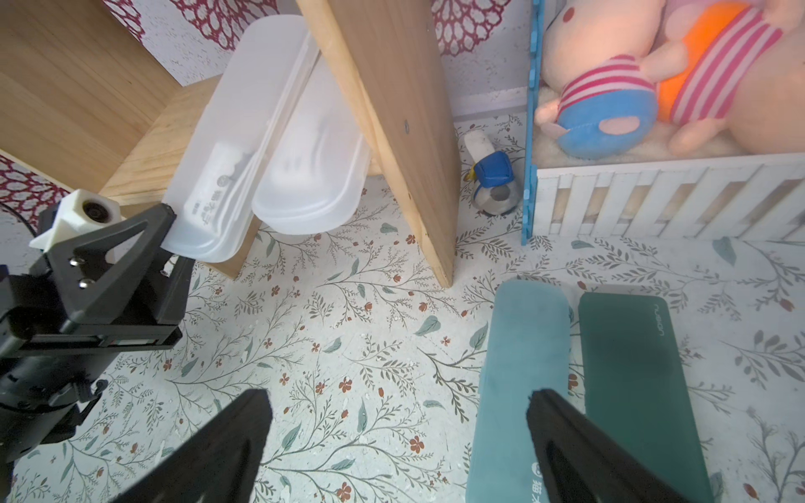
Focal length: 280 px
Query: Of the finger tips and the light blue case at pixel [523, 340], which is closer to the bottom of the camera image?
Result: The finger tips.
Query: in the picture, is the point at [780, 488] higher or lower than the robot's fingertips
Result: Lower.
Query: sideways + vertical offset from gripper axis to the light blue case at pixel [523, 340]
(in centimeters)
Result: Right 13.1 cm, then down 13.0 cm.
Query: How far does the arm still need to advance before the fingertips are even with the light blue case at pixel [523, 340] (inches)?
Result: 6.5 in.
